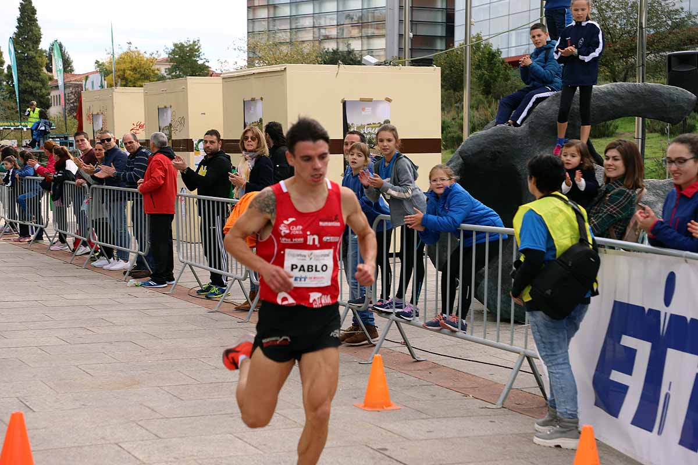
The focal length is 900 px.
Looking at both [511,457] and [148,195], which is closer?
[511,457]

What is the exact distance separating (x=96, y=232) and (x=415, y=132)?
579cm

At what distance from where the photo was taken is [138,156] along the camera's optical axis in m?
13.5

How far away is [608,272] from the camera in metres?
5.89

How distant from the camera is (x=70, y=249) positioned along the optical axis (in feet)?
55.3

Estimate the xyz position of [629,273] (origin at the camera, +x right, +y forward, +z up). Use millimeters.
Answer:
(1770, 5711, -259)

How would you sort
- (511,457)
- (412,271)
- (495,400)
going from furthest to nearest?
(412,271)
(495,400)
(511,457)

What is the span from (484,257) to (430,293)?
10.2ft

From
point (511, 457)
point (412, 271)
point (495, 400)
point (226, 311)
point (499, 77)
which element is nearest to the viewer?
point (511, 457)

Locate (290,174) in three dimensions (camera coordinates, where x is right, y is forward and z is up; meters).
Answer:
(-0.69, 10.70, 0.69)

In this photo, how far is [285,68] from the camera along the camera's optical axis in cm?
1527

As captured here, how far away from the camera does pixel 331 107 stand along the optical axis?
1554cm

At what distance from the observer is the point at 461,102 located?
169ft

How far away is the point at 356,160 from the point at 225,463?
3.90m

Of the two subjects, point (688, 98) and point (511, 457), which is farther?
point (688, 98)

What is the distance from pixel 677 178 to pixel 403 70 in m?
10.6

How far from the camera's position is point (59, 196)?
15844 millimetres

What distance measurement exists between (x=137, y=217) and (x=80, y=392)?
6484mm

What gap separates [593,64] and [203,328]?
5.31 meters

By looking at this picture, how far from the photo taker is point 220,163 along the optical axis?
11766 mm

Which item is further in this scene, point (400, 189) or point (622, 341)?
point (400, 189)

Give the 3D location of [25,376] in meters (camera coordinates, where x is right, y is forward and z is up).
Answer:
(-2.67, 7.48, -1.19)

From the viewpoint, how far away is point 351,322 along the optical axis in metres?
10.5
